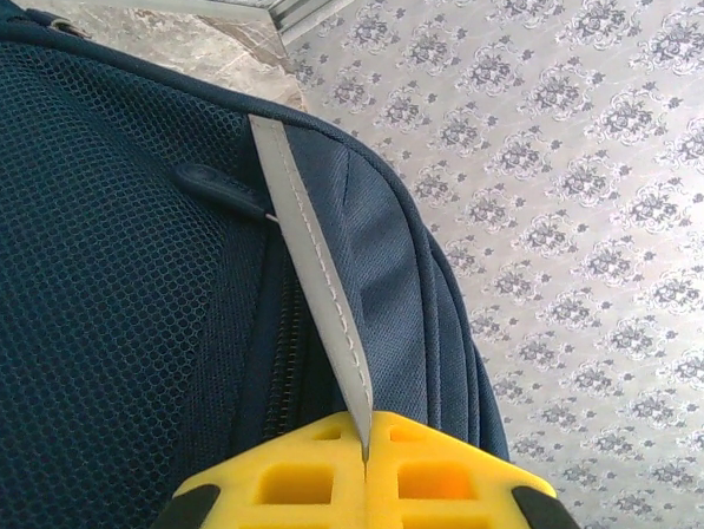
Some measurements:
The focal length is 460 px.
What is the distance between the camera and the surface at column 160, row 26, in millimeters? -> 450
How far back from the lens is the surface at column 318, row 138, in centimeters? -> 13.5
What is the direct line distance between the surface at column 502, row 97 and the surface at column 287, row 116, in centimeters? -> 53.1
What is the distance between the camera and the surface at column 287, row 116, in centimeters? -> 13.5
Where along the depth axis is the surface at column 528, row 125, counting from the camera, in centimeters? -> 58.9
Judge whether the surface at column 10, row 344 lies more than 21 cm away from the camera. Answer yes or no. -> no
